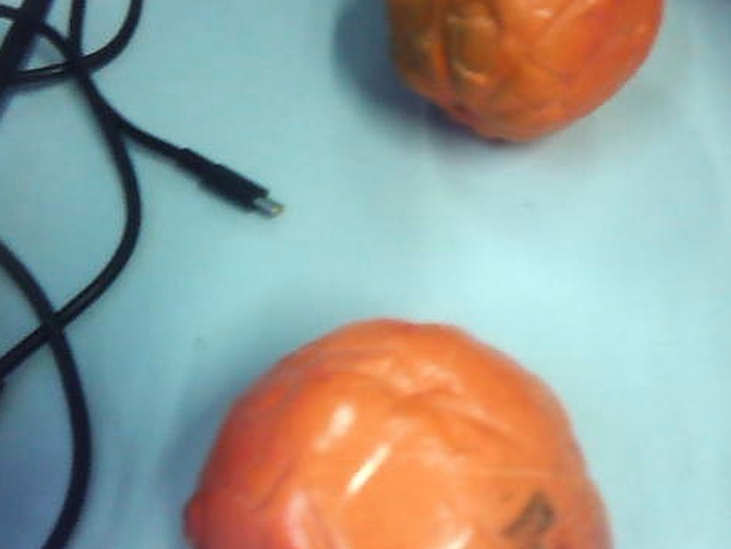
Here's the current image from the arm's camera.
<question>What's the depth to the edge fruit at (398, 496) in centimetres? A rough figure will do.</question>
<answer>10 cm</answer>
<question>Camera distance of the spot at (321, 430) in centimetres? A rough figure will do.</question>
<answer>11 cm</answer>
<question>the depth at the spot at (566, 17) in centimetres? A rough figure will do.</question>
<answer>16 cm</answer>
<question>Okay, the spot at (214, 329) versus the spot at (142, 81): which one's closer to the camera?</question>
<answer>the spot at (214, 329)</answer>
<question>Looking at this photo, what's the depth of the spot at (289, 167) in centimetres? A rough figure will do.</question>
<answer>22 cm</answer>
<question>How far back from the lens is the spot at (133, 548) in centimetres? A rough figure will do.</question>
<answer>17 cm</answer>
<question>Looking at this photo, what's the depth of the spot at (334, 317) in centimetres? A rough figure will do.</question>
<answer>19 cm</answer>
